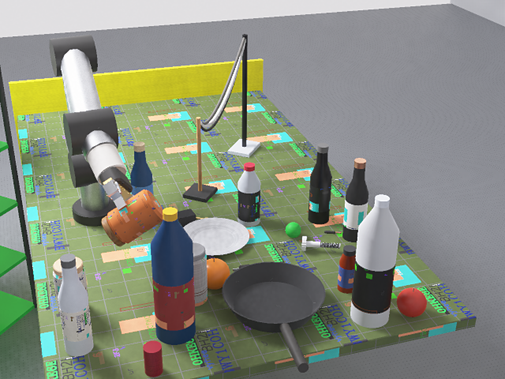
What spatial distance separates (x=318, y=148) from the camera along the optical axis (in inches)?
76.21

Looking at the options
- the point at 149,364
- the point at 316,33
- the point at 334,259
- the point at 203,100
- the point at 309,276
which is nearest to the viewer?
the point at 149,364

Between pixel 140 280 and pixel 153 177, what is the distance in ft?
1.826

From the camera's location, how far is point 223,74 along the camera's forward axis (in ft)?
9.447

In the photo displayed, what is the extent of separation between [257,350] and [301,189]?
754 mm

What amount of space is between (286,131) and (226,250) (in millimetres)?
826

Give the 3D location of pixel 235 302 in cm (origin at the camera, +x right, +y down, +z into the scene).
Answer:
(-4.0, 26.7, 169.5)

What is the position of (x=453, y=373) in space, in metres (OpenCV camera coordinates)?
(0.659, 0.605, 2.363)

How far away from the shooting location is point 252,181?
1.950m

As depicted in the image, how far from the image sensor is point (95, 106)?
5.609 feet

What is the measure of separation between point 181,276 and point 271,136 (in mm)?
1141

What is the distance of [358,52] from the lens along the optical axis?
17.726 ft

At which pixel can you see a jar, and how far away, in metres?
(132, 218), 1.524 metres

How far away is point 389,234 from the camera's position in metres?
1.519

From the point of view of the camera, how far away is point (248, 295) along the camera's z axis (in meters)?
1.720

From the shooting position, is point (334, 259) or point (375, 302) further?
point (334, 259)

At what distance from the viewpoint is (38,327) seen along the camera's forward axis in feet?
8.356

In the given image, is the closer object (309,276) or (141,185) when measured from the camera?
(309,276)
